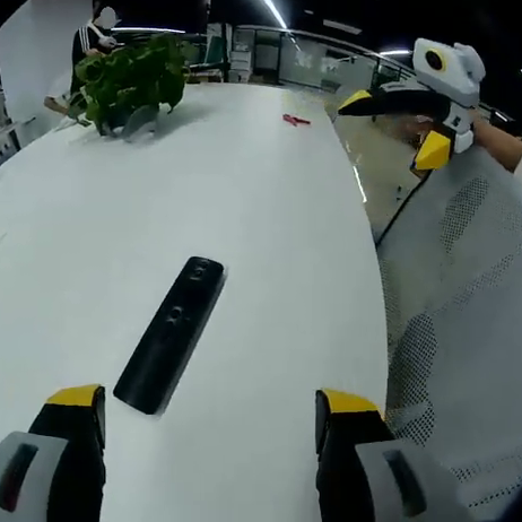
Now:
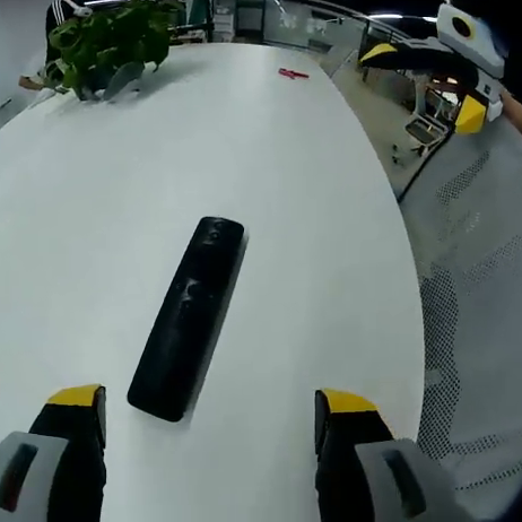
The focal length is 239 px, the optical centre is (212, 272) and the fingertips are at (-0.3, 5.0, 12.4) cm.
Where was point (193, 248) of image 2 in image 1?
[180, 281]
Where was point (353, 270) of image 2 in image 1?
[319, 303]
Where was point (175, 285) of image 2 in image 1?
[163, 309]
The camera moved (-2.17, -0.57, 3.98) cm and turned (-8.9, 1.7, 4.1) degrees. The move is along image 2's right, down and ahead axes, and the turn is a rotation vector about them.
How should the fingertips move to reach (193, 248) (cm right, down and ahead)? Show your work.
Same point in image 1: (180, 281)
Lens distortion: small
With the camera's turn undone = (180, 281) rotated by (8.9, -1.7, -4.1) degrees = (172, 246)
Shift in x = 172 − 193 = -21 px
Pixels from centre = 172 − 212 = -40 px
Depth = (focal length × move right − pixels from centre × move ahead) / shift = (239 × (-2.17) − (-40) × 3.98) / (-21) = (-518.63 − (-159.2)) / (-21) = -359.43 / (-21) = 17.1 cm
Right of the camera = (x − centre x) × depth / focal length = (193 − 212) × 17.1 / 239 = -1.4 cm
Down from the camera = (y − centre y) × depth / focal length = (248 − 272) × 17.1 / 239 = -1.7 cm
Offset = (right, down, depth) − fingertips = (-1.4, -1.7, 17.1) − (-0.3, 5.0, 12.4) = (-1.1, -6.7, 4.7) cm
Between the fingers? no
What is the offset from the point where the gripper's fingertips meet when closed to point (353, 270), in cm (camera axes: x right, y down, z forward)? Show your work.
Same point in image 1: (319, 303)
Lens distortion: too large to triangulate
Depth by eye ≈ 17.8 cm
Right of the camera ≈ 12.0 cm
Down from the camera ≈ -0.1 cm
Offset = (right, down, depth) − fingertips = (12.0, -0.1, 17.8) − (-0.3, 5.0, 12.4) = (12.3, -5.1, 5.4) cm
Between the fingers? no
